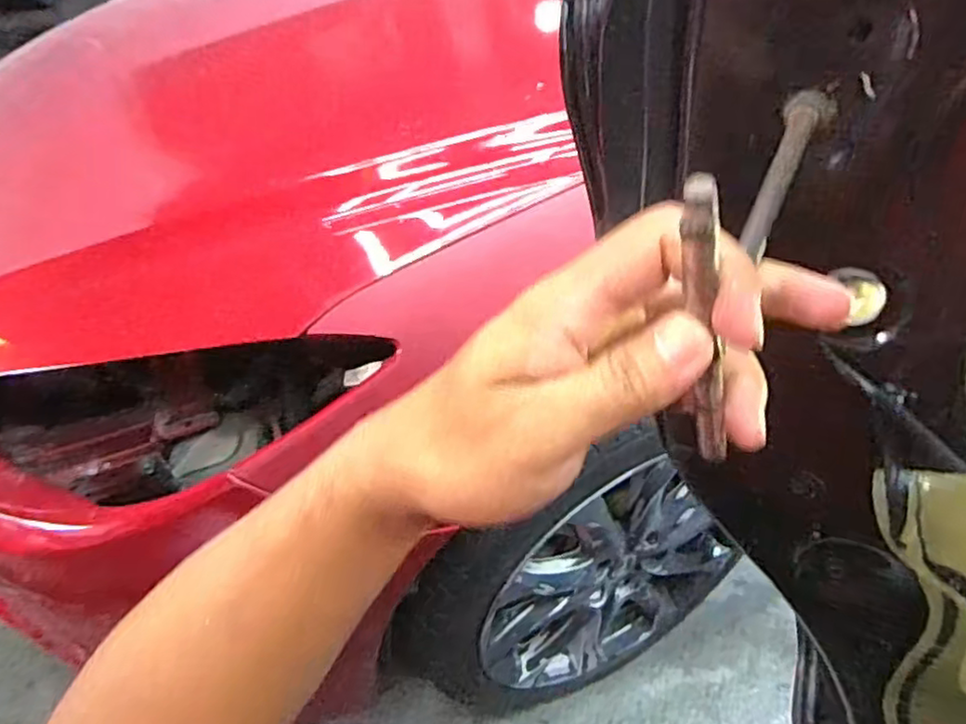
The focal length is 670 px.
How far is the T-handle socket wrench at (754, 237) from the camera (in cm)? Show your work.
Edge pixels: (819, 89), (702, 458)
True span across the view ≈ 14.0 cm
Span in the image = √((819 − 702)² + (458 − 89)²) = 387 px
Distance = focal length × true span ÷ span in the image = 670 × 14.0 ÷ 387 = 24.2 cm
